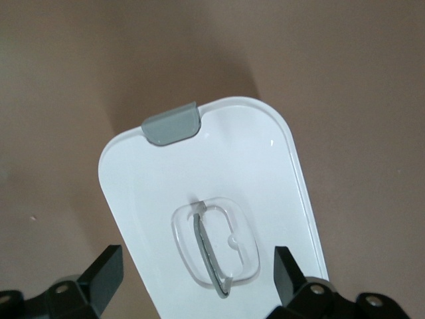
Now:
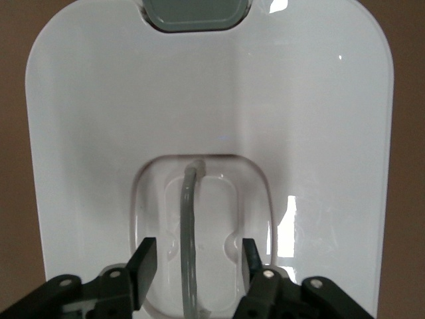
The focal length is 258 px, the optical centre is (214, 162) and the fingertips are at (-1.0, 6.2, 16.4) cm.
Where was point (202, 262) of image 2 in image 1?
[219, 254]
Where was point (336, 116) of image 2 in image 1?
[263, 166]
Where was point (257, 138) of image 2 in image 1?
[226, 186]
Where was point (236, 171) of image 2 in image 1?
[223, 204]
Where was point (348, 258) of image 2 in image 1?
[294, 234]
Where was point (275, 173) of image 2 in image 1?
[242, 201]
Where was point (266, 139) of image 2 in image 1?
[231, 186]
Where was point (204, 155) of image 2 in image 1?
[203, 200]
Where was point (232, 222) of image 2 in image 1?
[228, 229]
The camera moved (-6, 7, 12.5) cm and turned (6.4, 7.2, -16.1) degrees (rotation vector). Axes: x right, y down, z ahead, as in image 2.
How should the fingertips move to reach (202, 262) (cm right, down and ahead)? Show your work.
Match in image 1: (219, 254)
Lens distortion: small
Without the rotation = (219, 254) rotated by (-6.4, -7.2, 16.1) degrees = (155, 282)
Disparity in x = 155 - 202 = -47 px
Pixels from centre = 155 - 214 = -59 px
Depth = (focal length × move right - pixels from centre × move ahead) / disparity = (258 × (-6) - (-59) × 12.5) / (-47) = (-1548 - (-737.5)) / (-47) = -810.5 / (-47) = 17.2 cm
Right of the camera = (x - centre x) × depth / focal length = (202 - 214) × 17.2 / 258 = -0.8 cm
Down from the camera = (y - centre y) × depth / focal length = (262 - 162) × 17.2 / 258 = 6.7 cm
Offset = (right, down, depth) - fingertips = (-0.8, 6.7, 17.2) - (-1.0, 6.2, 16.4) = (0.2, 0.5, 0.8) cm
Between the fingers? maybe
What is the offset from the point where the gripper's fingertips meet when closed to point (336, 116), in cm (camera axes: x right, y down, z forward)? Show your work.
Match in image 1: (263, 166)
Lens distortion: small
Without the rotation = (263, 166) rotated by (-6.4, -7.2, 16.1) degrees = (224, 203)
Disparity in x = 224 - 336 = -112 px
Pixels from centre = 224 - 214 = 10 px
Depth = (focal length × move right - pixels from centre × move ahead) / disparity = (258 × (-6) - 10 × 12.5) / (-112) = (-1548 - 125) / (-112) = -1673 / (-112) = 14.9 cm
Right of the camera = (x - centre x) × depth / focal length = (336 - 214) × 14.9 / 258 = 7.0 cm
Down from the camera = (y - centre y) × depth / focal length = (116 - 162) × 14.9 / 258 = -2.7 cm
Offset = (right, down, depth) - fingertips = (7.0, -2.7, 14.9) - (-1.0, 6.2, 16.4) = (8.0, -8.9, -1.5) cm
Between the fingers? no
